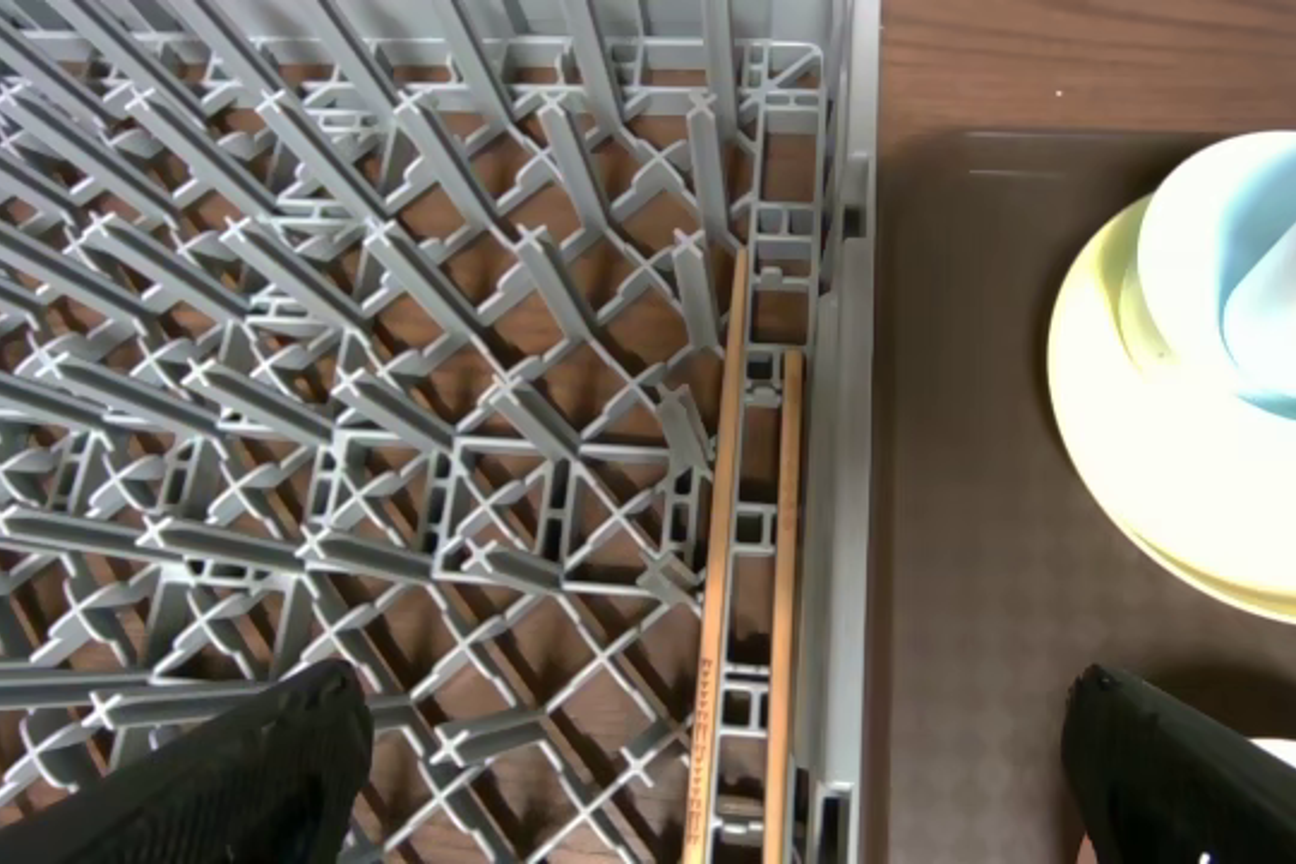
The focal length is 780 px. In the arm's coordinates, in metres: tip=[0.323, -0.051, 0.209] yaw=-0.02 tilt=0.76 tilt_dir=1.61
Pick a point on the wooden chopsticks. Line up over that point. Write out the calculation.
Wooden chopsticks: pixel (714, 598)
Spot straight below the gripper: (733, 688)
Gap right in the picture ≈ -0.007 m
Gap up in the picture ≈ 0.032 m
Picture right, in the arm's axes = (cos(yaw), sin(yaw)) = (cos(-0.02), sin(-0.02)) = (1.000, -0.020)
Picture up, in the arm's axes = (-sin(yaw), cos(yaw)) = (0.020, 1.000)
Move = gap right * picture right + gap up * picture up = -0.007 * (1.000, -0.020) + 0.032 * (0.020, 1.000) = (-0.006, 0.032) m
Goal = tip + move = (0.323, -0.051) + (-0.006, 0.032) = (0.317, -0.019) m
Length of the move = sqrt((-0.006)^2 + 0.032^2) = 0.033 m
Lined up before moving (within 0.02 m)? 0.033 >= 0.02, so no
